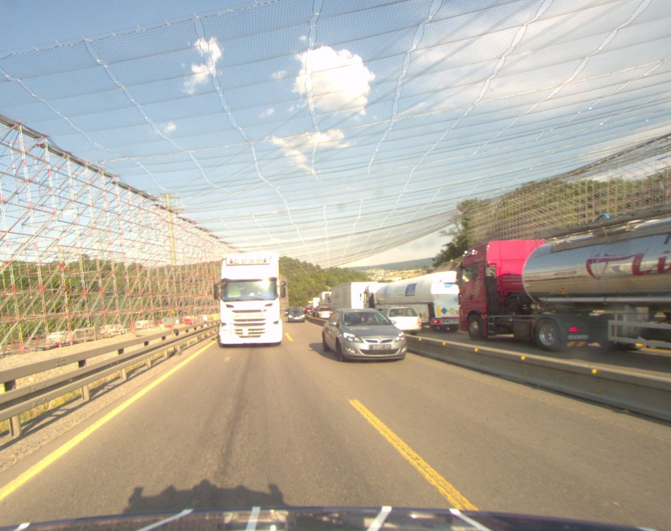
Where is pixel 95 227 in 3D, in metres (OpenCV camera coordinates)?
(-22.18, -3.66, 32.52)

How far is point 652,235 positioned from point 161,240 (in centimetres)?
5335

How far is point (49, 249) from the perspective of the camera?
85.7 feet

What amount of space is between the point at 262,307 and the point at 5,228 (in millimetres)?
20120

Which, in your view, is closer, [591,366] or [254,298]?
[591,366]

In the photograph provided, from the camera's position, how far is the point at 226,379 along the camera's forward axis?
28.1 feet

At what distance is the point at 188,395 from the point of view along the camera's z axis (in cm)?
698

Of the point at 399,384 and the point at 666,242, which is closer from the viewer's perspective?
the point at 399,384

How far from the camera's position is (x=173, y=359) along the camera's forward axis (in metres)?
11.9

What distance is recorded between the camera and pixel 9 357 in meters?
20.8

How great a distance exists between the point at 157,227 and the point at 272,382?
51.7 meters

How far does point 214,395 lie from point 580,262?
33.9 ft

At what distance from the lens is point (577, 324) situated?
12239mm

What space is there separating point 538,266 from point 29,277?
1500 inches

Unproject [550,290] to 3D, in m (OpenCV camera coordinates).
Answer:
(6.15, 0.86, 13.13)

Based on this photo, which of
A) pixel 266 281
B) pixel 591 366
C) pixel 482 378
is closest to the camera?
pixel 482 378

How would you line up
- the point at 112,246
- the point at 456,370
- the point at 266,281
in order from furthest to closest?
1. the point at 112,246
2. the point at 266,281
3. the point at 456,370

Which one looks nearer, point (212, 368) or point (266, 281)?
point (212, 368)

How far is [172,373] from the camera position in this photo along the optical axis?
9283 mm

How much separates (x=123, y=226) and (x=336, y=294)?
26.3 m

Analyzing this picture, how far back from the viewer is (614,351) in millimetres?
12889

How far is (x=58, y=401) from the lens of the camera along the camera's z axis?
4534mm

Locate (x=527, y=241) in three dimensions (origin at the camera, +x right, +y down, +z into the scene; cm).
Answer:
(582, -64, 1400)
